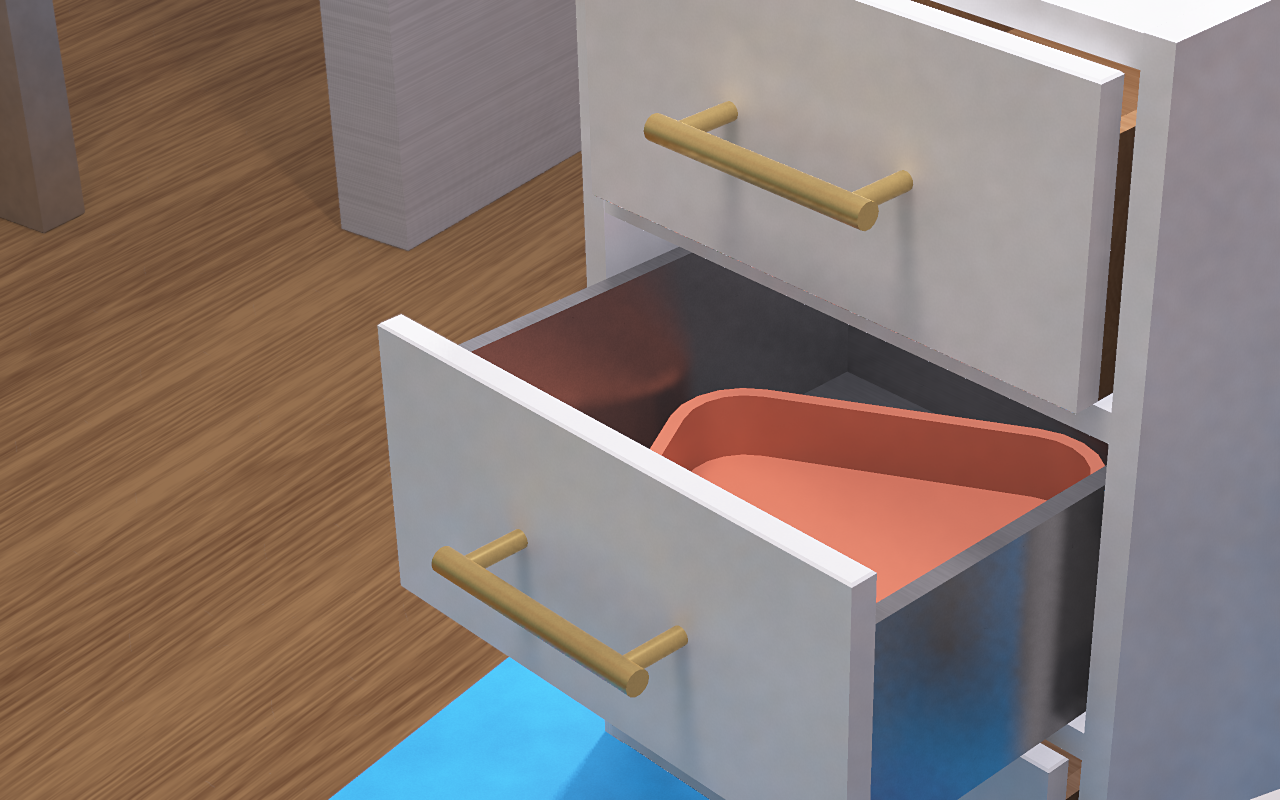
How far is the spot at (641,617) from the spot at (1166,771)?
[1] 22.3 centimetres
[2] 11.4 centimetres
[1]
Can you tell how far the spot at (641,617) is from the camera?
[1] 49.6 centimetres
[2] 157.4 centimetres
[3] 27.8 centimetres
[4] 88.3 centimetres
[4]
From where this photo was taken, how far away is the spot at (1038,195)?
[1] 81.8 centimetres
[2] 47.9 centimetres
[1]
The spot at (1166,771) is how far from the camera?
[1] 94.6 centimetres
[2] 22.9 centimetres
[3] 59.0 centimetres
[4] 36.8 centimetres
[1]
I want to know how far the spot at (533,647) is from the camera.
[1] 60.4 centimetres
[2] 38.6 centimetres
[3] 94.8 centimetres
[3]
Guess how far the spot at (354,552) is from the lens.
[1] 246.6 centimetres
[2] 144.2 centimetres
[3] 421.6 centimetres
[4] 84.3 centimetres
[1]
